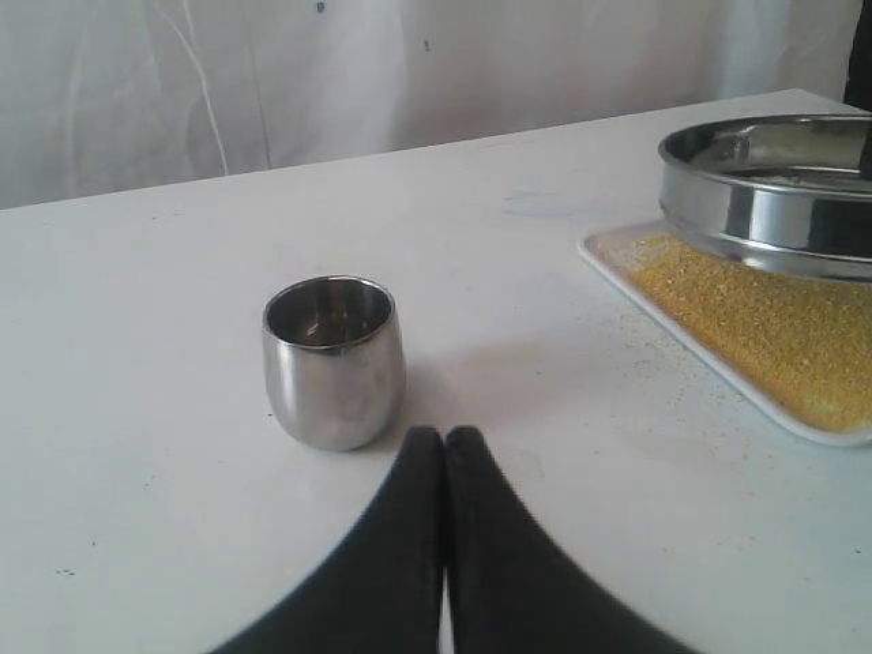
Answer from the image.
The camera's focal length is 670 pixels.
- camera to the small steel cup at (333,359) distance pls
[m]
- 0.312 metres
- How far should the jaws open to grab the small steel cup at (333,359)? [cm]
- 7.0 centimetres
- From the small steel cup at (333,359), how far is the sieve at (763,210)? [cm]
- 20.9 centimetres
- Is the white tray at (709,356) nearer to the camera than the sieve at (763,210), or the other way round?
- the sieve
